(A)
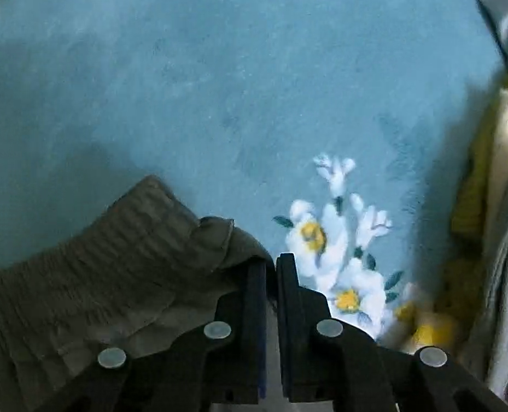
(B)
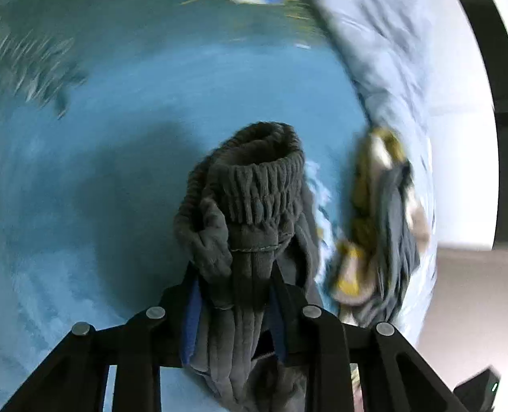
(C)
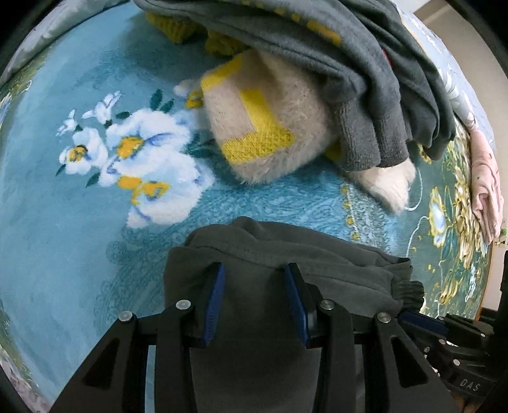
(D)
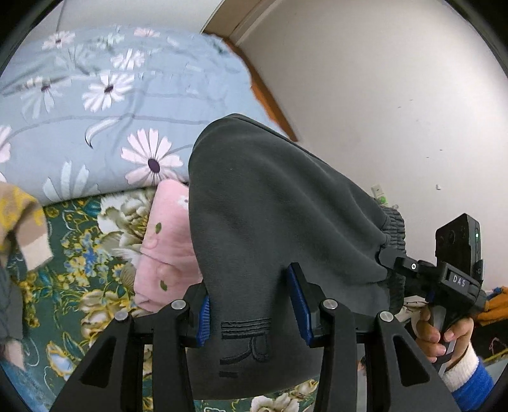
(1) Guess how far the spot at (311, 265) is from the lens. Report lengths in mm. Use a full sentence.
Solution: The camera is separated from the spot at (311, 265) by 123 millimetres.
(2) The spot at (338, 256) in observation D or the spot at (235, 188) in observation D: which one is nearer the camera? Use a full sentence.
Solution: Of the spot at (338, 256) in observation D and the spot at (235, 188) in observation D, nearest the camera position is the spot at (235, 188) in observation D.
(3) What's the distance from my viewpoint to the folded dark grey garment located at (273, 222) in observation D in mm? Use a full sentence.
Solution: The folded dark grey garment located at (273, 222) in observation D sits 112 millimetres from the camera.
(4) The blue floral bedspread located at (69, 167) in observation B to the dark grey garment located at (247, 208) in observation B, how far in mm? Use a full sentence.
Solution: The direct distance between the blue floral bedspread located at (69, 167) in observation B and the dark grey garment located at (247, 208) in observation B works out to 175 millimetres.
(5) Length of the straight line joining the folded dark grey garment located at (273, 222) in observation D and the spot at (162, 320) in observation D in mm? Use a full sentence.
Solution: The real-world distance between the folded dark grey garment located at (273, 222) in observation D and the spot at (162, 320) in observation D is approximately 78 millimetres.
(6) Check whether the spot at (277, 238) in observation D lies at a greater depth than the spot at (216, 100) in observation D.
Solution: no
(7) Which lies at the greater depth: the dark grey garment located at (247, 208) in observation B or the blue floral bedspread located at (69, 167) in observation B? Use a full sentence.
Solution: Of the dark grey garment located at (247, 208) in observation B and the blue floral bedspread located at (69, 167) in observation B, the one sitting further away is the blue floral bedspread.
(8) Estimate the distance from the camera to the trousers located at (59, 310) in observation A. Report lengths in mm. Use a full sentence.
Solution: The camera's distance to the trousers located at (59, 310) in observation A comes out to 173 millimetres.
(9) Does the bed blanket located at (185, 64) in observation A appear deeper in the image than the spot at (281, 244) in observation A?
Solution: no
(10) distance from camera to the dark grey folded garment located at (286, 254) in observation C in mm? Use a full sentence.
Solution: The z-distance from the camera to the dark grey folded garment located at (286, 254) in observation C is 113 millimetres.
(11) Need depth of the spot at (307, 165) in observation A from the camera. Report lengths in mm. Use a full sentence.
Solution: The spot at (307, 165) in observation A has a depth from the camera of 253 millimetres.
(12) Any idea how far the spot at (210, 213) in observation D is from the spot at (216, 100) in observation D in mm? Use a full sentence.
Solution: A straight line from the spot at (210, 213) in observation D to the spot at (216, 100) in observation D would be 552 millimetres long.
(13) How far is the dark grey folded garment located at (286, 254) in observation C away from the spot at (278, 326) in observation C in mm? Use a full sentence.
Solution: The distance from the dark grey folded garment located at (286, 254) in observation C to the spot at (278, 326) in observation C is 43 millimetres.
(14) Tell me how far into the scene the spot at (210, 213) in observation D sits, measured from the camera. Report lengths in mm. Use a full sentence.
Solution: As far as I can tell, the spot at (210, 213) in observation D is 103 millimetres from the camera.
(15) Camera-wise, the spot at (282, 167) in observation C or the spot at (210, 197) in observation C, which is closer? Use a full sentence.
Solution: Of the spot at (282, 167) in observation C and the spot at (210, 197) in observation C, the camera is closer to the spot at (282, 167) in observation C.
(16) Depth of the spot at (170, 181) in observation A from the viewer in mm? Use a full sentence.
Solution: Seen from the camera, the spot at (170, 181) in observation A lies at a depth of 219 millimetres.
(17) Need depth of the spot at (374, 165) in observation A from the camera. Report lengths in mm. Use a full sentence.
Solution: The spot at (374, 165) in observation A sits 275 millimetres from the camera.
